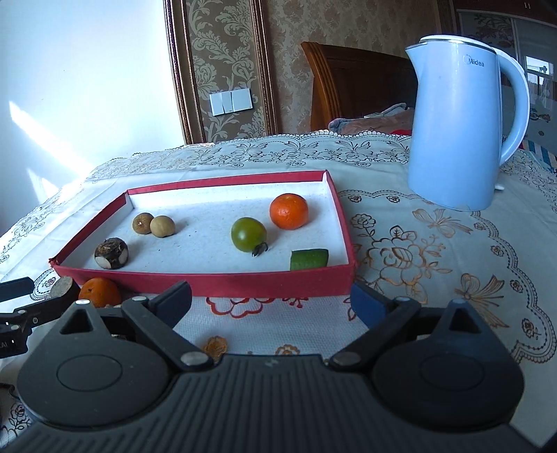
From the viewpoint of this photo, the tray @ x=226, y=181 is three hundred fifty-four millimetres away.
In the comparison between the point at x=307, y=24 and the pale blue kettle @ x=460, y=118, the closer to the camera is the pale blue kettle @ x=460, y=118.
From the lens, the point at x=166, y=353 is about fifty-seven millimetres away.
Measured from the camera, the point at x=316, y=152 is five hundred twenty-three millimetres away.
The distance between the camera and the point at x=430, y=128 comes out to two hundred eighty-two millimetres.
